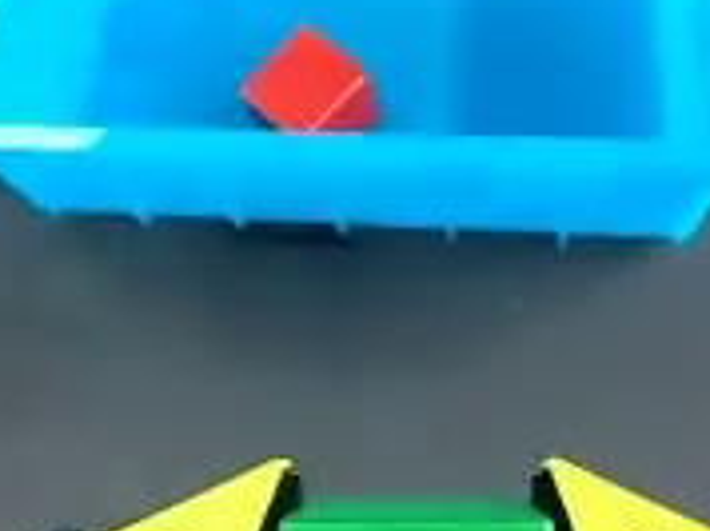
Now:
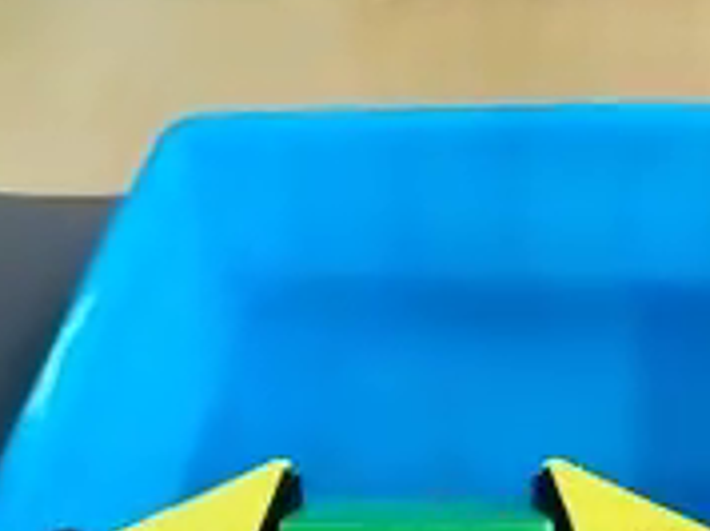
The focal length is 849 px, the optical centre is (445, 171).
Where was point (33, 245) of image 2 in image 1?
out of view
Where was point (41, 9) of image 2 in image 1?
out of view
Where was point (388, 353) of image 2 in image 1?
out of view
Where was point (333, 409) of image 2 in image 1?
out of view
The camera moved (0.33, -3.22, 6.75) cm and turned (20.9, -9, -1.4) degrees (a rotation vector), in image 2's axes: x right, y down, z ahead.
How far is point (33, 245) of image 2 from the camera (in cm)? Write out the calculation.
Match in image 1: out of view, so can't triangulate
Estimated depth ~ 34.4 cm
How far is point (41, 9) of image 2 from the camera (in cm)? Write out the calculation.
Match in image 1: out of view, so can't triangulate
Estimated depth ~ 201.4 cm
